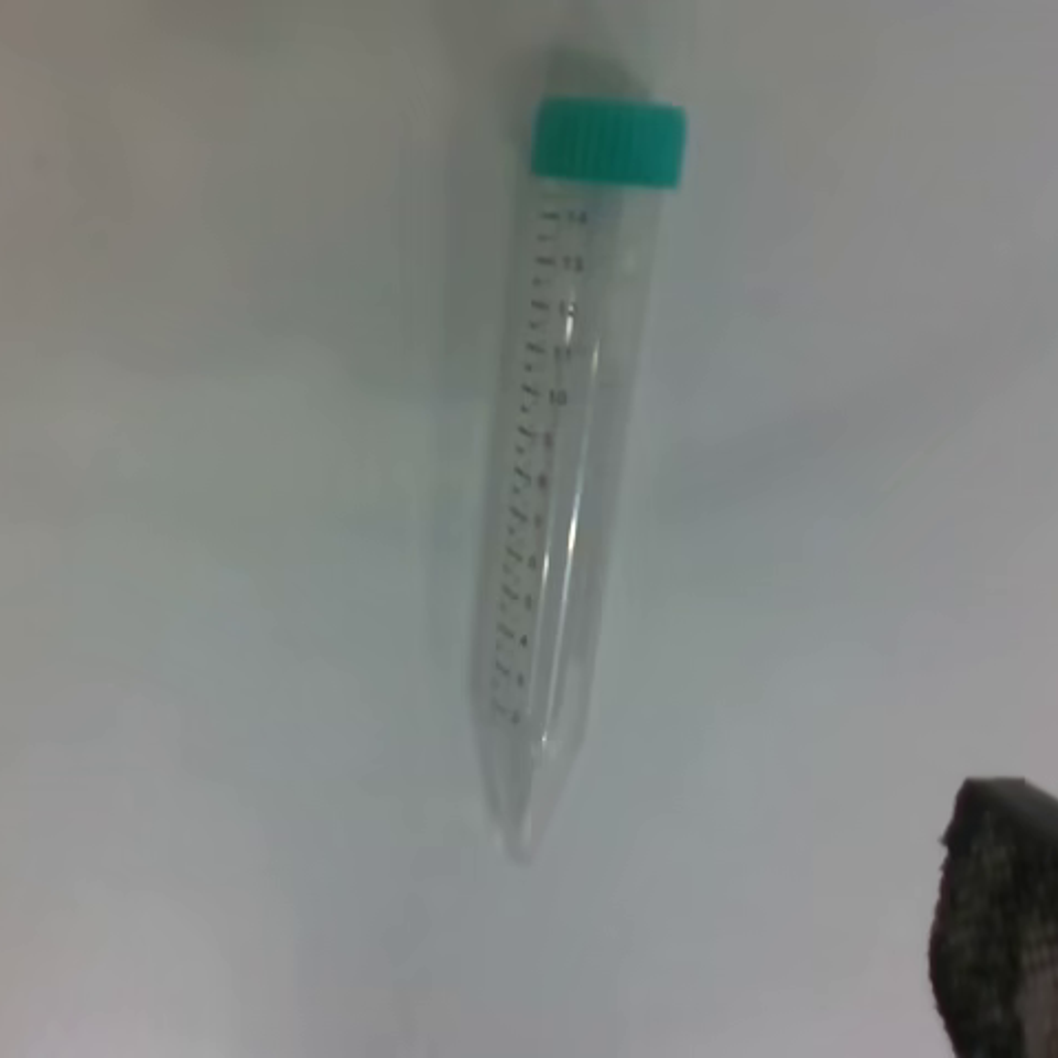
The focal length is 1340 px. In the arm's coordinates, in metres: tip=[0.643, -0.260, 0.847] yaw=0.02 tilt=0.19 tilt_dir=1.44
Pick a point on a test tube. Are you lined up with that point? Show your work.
Test tube: pixel (565, 488)
Where the gripper would land: (371, 585)
Error right in the image: about 0.030 m
Error up in the image: about 0.016 m
Image right, in the arm's axes = (cos(yaw), sin(yaw)) = (cos(0.02), sin(0.02)) = (1.000, 0.020)
Image up, in the arm's axes = (-sin(yaw), cos(yaw)) = (-0.020, 1.000)
Move = error right * image right + error up * image up = 0.030 * (1.000, 0.020) + 0.016 * (-0.020, 1.000) = (0.030, 0.017) m
Target = tip + move = (0.643, -0.260) + (0.030, 0.017) = (0.673, -0.243) m
Length of the move = sqrt(0.030^2 + 0.017^2) = 0.034 m
Lined up (within 0.02 m)? 0.034 >= 0.02, so no
